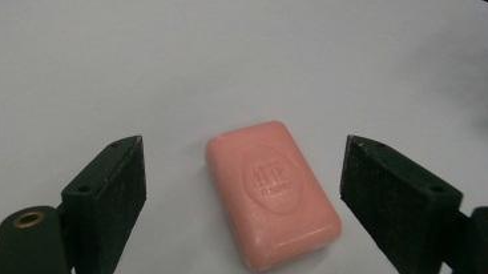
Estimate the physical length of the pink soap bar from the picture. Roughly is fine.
7 cm
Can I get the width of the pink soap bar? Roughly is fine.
5 cm
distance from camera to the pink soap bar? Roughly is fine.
15 cm
